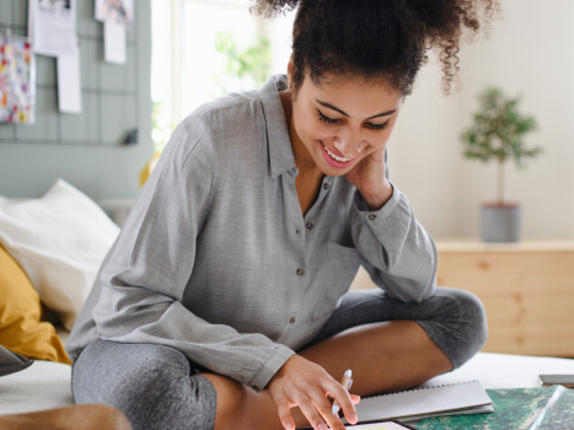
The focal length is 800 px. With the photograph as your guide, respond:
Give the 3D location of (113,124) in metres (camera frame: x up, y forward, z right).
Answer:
(0.26, 2.30, -0.49)

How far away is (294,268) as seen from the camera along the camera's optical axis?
1220mm

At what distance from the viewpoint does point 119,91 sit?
2308 millimetres

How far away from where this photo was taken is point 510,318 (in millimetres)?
2996

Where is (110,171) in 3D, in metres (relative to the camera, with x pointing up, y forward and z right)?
(0.12, 2.32, -0.50)

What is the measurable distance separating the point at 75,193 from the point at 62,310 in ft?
1.27

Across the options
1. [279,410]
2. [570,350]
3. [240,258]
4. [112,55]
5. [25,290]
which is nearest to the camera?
[279,410]

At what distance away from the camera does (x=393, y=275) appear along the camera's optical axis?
1.34 m

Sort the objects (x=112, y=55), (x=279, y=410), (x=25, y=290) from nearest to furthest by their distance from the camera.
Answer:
(x=279, y=410) → (x=25, y=290) → (x=112, y=55)

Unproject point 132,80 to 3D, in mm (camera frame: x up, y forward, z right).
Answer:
(388, 2337, -445)

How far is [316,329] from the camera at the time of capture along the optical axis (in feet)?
4.37

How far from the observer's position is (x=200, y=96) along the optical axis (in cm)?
338

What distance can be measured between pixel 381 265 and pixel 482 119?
6.69 feet

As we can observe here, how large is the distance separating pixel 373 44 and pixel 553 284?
2.23 meters

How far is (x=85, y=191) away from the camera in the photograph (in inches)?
88.7

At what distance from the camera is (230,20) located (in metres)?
3.48

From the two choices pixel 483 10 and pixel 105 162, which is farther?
pixel 105 162

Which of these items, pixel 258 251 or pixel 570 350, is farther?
pixel 570 350

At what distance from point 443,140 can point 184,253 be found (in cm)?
275

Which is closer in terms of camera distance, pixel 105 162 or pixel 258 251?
pixel 258 251

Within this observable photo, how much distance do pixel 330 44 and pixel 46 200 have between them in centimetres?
111

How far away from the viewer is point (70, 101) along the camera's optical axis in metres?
2.17

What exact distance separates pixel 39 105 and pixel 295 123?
3.85ft
